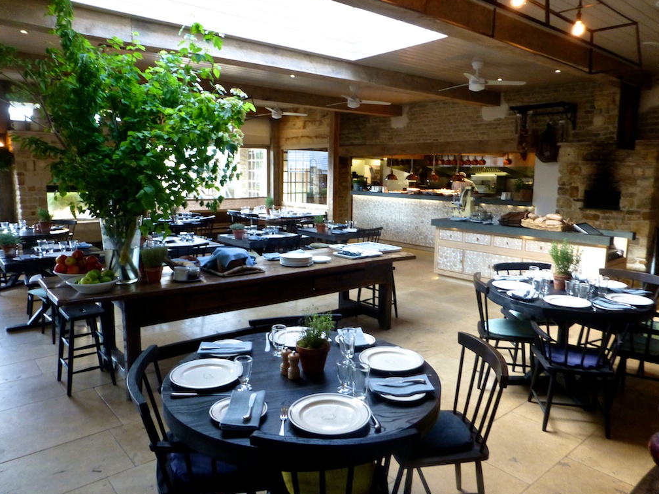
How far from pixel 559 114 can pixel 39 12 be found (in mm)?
8224

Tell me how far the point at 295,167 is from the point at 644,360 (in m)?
11.5

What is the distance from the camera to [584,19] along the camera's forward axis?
17.8 feet

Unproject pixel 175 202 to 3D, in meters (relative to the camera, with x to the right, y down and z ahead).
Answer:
(-0.99, -0.28, 3.02)

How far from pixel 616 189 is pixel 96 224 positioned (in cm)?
1018

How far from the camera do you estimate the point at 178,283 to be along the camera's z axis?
356 cm

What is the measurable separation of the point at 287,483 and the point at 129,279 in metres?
2.14

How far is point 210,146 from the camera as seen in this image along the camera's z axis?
9.99 feet

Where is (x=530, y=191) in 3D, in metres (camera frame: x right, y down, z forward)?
(4.00, -1.10, 9.32)

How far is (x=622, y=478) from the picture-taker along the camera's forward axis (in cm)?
275

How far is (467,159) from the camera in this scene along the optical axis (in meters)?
12.1

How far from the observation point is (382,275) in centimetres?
504

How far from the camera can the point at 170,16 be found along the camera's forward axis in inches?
219

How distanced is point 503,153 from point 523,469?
938cm

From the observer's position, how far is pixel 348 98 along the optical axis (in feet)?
28.1

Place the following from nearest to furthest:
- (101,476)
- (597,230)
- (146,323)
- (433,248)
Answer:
(101,476) < (146,323) < (597,230) < (433,248)

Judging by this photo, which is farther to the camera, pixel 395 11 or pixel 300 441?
pixel 395 11

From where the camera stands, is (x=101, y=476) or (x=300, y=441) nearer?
(x=300, y=441)

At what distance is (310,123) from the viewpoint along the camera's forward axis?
13.0 metres

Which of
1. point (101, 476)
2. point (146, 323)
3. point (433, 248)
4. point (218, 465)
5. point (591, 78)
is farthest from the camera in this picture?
point (433, 248)

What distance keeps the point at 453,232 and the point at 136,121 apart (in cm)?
559

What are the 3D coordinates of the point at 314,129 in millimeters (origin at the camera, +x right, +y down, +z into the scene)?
(-402, -3218, 12872)

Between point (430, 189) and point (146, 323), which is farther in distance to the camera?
point (430, 189)
